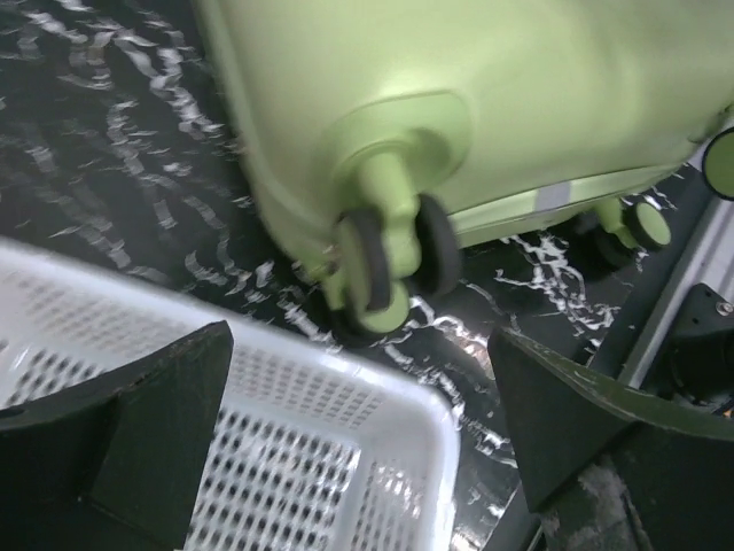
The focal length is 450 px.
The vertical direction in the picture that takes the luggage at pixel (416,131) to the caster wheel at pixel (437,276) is down.
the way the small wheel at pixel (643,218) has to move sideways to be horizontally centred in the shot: left.
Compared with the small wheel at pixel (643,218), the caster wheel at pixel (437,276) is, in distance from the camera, closer.
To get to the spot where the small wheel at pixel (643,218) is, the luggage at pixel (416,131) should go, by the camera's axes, 24.5 centimeters to the right, 1.1 centimeters down and 22.0 centimeters forward.
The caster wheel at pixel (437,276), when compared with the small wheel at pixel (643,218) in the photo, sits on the left.
